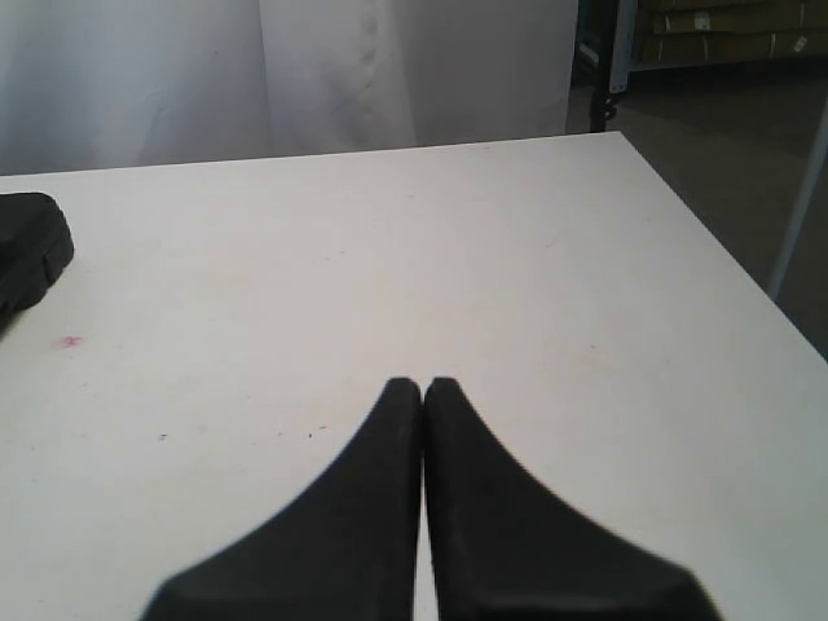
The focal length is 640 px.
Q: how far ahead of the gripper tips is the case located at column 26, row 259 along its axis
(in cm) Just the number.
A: 33.5
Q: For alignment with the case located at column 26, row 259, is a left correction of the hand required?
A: yes
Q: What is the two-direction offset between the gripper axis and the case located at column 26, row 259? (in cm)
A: 27.0 to the left, 6.9 down
